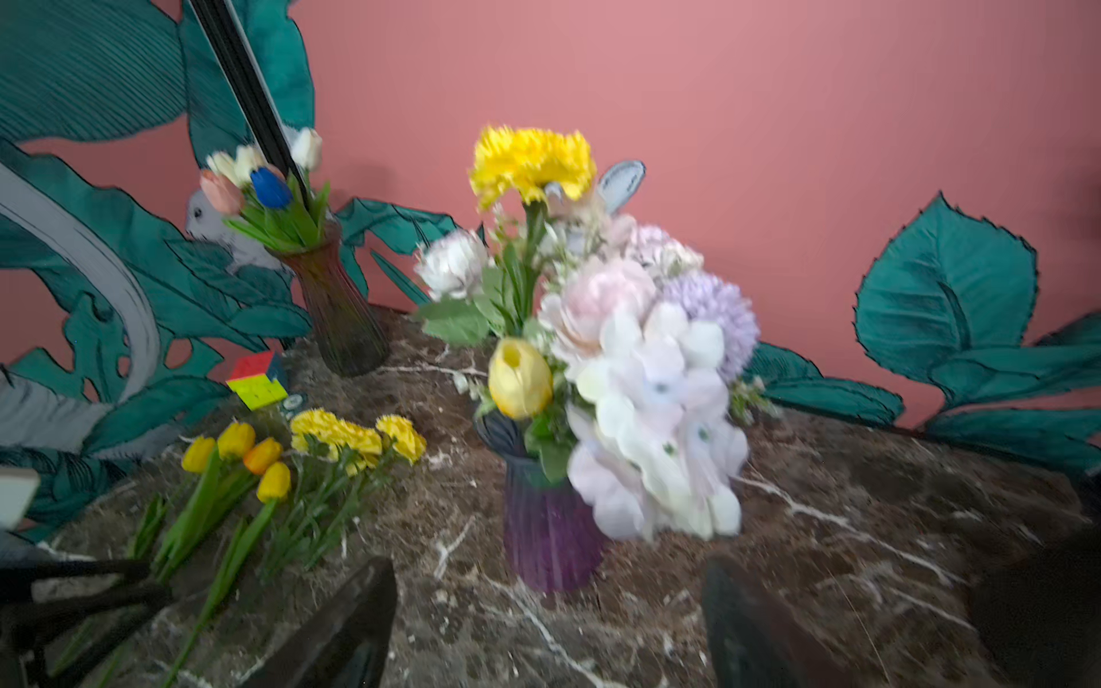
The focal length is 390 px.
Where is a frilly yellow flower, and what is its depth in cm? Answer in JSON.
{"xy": [525, 159], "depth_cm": 19.8}
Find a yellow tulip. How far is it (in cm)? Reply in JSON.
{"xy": [522, 390], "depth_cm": 18.3}
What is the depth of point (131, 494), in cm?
50.4
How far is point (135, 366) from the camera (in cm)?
55.1
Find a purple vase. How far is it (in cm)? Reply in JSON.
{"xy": [556, 540], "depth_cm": 32.9}
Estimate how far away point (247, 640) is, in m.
0.378
